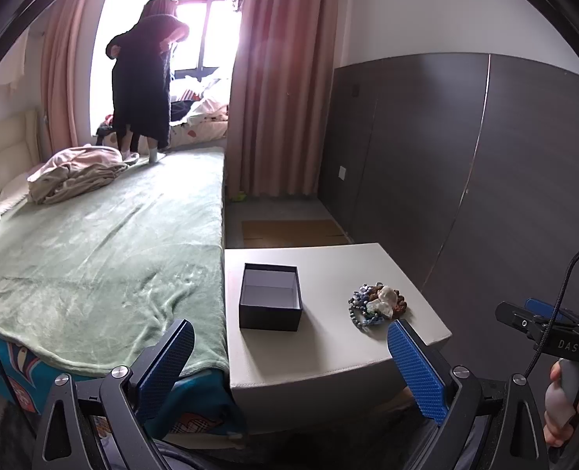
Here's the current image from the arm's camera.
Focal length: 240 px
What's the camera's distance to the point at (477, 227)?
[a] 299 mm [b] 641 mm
[b]
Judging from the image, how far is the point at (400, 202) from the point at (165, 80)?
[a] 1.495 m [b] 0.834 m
[a]
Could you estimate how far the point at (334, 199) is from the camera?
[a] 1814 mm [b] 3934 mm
[a]
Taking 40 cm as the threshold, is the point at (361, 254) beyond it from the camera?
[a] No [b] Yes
[b]
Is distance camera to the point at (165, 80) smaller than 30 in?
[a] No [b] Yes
[a]
